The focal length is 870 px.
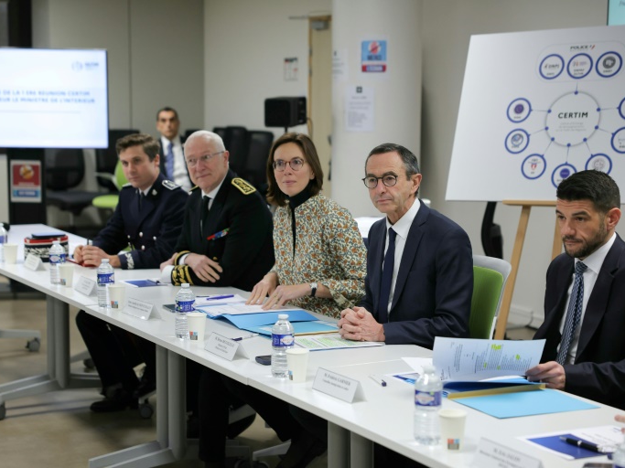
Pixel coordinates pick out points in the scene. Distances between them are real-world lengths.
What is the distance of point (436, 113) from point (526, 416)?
518cm

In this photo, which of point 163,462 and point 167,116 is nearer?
point 163,462

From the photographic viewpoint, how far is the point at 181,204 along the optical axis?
15.6 feet

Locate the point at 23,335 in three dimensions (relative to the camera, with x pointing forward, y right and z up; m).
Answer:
(5.64, -1.88, -0.66)

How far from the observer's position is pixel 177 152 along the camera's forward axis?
888cm

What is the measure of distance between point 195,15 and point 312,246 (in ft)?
26.9

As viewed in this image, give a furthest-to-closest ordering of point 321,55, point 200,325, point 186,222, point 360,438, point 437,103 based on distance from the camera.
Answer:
point 321,55 → point 437,103 → point 186,222 → point 200,325 → point 360,438

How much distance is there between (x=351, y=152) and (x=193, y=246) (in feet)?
9.21

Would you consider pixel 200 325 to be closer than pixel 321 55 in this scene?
Yes

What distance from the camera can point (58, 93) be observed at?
710cm

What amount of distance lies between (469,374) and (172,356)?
142 centimetres

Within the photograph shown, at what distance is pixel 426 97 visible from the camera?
284 inches

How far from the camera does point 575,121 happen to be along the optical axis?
4469mm

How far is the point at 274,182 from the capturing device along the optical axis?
3.68m

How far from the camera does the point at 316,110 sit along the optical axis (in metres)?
8.94

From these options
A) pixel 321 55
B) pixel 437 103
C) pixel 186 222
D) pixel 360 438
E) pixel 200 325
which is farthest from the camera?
pixel 321 55

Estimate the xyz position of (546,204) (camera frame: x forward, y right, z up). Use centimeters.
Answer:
(446, 119, 15)

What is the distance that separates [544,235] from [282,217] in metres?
2.97

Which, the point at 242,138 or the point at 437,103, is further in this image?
the point at 242,138

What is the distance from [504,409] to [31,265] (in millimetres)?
3018

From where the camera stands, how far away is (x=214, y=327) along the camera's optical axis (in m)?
3.12

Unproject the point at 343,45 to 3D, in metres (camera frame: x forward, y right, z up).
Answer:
(6.70, 0.24, 1.45)

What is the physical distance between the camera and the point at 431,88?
7.16m
